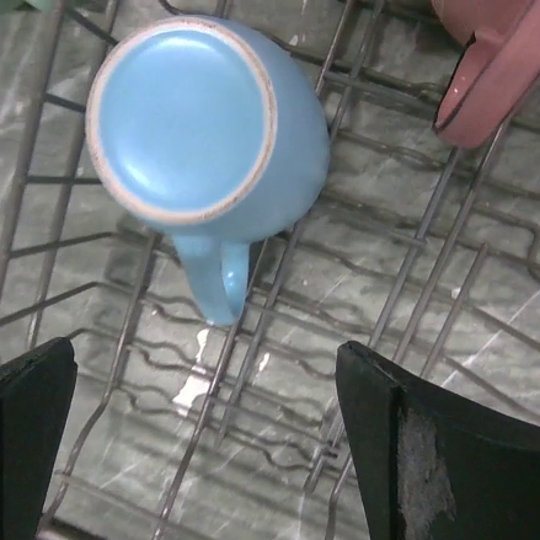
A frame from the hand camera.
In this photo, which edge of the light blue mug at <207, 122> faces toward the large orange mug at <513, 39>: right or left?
right
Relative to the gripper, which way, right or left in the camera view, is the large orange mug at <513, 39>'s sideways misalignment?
right
